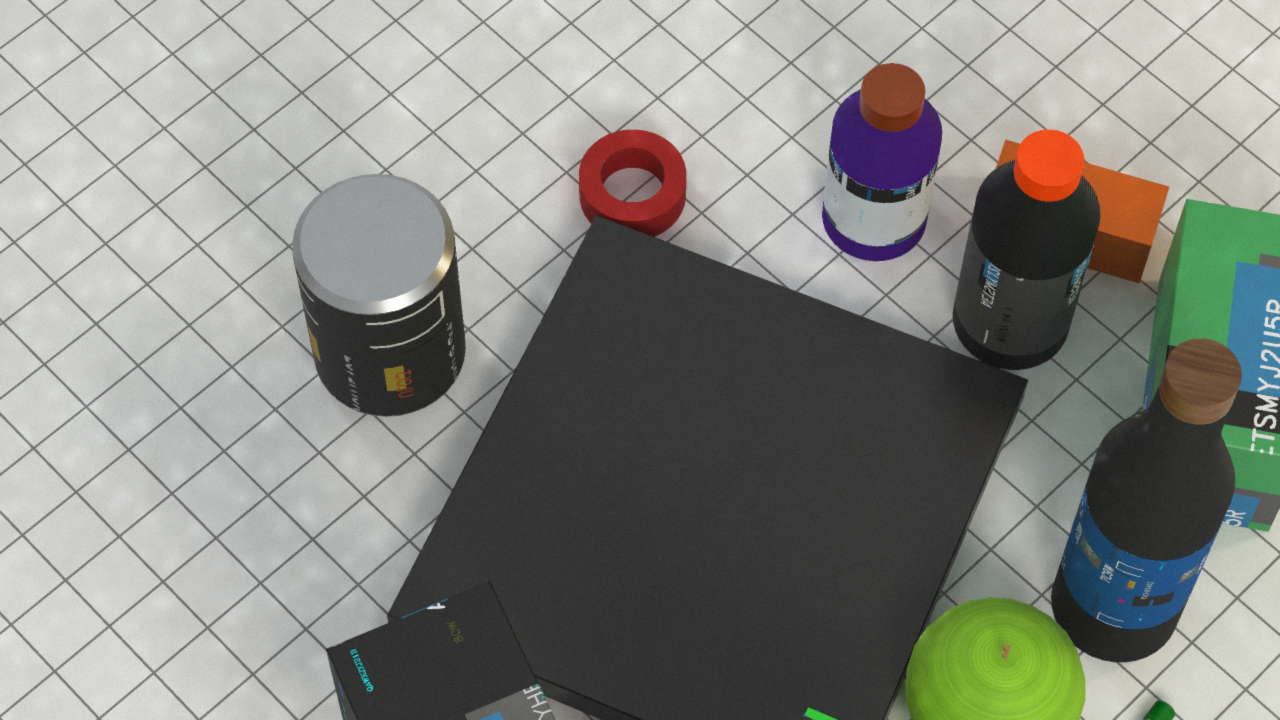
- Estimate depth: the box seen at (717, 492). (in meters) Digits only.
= 1.33
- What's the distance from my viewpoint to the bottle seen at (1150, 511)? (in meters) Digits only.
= 1.19
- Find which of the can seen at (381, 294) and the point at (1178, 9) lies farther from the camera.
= point at (1178, 9)
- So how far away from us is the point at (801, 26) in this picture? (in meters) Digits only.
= 1.48
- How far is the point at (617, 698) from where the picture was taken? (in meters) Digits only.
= 1.29
